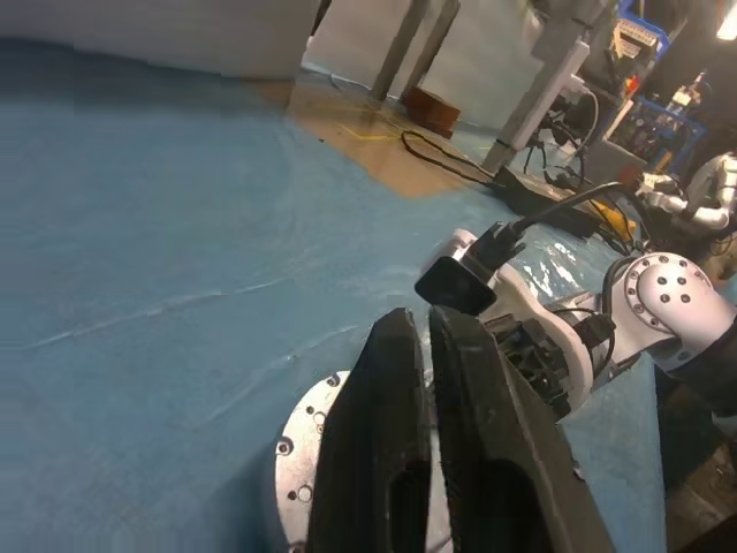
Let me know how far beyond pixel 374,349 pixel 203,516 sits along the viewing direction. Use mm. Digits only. 94
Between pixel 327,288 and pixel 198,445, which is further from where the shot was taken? pixel 327,288
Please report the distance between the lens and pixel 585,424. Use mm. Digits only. 345
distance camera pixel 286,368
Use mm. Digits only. 260
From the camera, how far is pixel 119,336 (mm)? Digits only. 228
